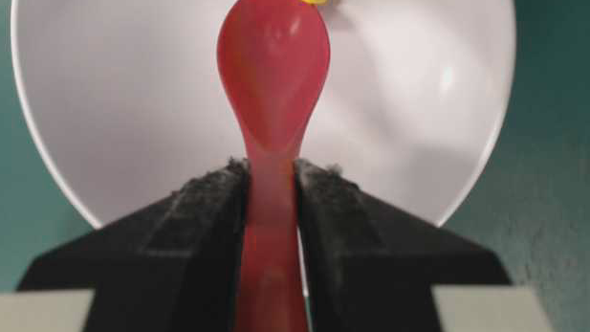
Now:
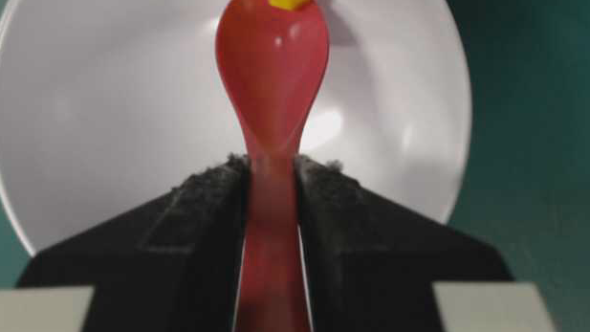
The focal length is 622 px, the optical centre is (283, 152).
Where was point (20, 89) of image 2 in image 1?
[46, 20]
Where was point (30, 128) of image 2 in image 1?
[57, 61]
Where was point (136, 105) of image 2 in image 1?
[164, 34]
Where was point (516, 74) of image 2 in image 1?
[567, 17]
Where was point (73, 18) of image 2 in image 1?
out of view
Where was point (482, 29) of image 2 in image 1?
out of view
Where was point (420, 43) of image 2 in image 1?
out of view
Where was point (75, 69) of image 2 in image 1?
out of view
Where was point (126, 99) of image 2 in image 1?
[155, 27]
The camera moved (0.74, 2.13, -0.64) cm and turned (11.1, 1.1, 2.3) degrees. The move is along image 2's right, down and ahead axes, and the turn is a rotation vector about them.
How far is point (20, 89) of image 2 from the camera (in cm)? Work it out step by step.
Same point in image 1: (46, 20)
Lens distortion: small
With the camera's turn undone = (46, 20) rotated by (-11.1, -1.1, -2.3) degrees = (35, 152)
Parallax in y = 152 - 89 = 63 px
Pixels from centre = 152 - 152 = 0 px
Depth = (focal length × move down - pixels from centre × move ahead) / parallax = (622 × 2.13 - 0 × (-0.64)) / 63 = (1324.86 - 0) / 63 = 1324.86 / 63 = 21.0 cm
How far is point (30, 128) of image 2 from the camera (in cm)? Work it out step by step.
Same point in image 1: (57, 61)
Lens distortion: small
With the camera's turn undone = (57, 61) rotated by (-11.1, -1.1, -2.3) degrees = (44, 191)
Parallax in y = 191 - 128 = 63 px
Pixels from centre = 191 - 152 = 39 px
Depth = (focal length × move down - pixels from centre × move ahead) / parallax = (622 × 2.13 - 39 × (-0.64)) / 63 = (1324.86 - (-24.96)) / 63 = 1349.82 / 63 = 21.4 cm
